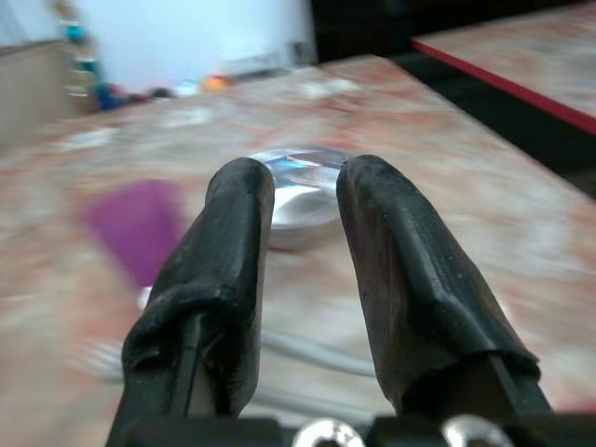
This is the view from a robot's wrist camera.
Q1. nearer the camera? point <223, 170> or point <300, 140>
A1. Point <223, 170>.

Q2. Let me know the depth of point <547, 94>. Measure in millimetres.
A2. 499 millimeters.

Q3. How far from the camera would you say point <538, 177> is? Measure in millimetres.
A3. 371 millimeters.

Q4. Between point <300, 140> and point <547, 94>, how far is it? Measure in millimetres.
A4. 334 millimeters.

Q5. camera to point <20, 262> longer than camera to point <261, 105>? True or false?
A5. False.

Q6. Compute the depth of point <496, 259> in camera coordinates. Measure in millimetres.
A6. 294 millimeters.

